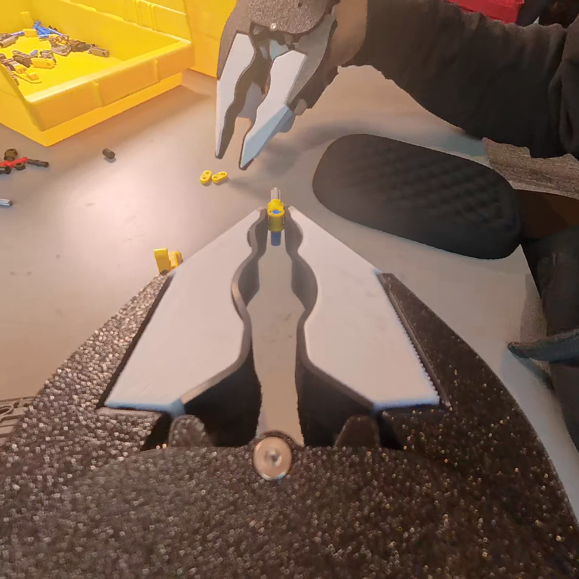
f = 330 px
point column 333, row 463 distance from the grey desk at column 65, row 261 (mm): 241
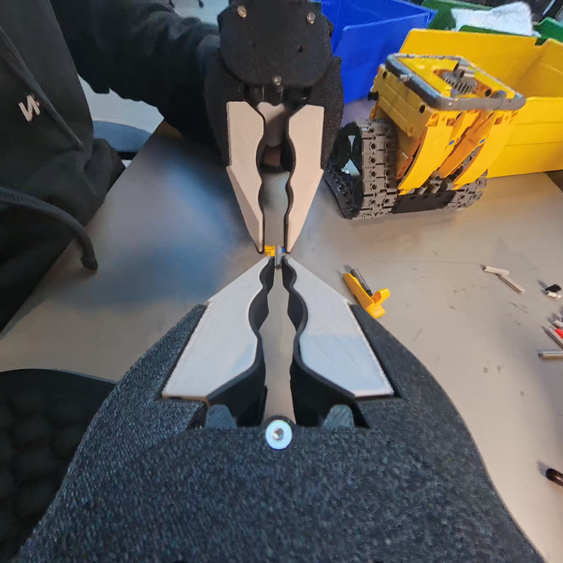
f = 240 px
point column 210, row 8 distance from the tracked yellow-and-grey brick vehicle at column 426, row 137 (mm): 4491
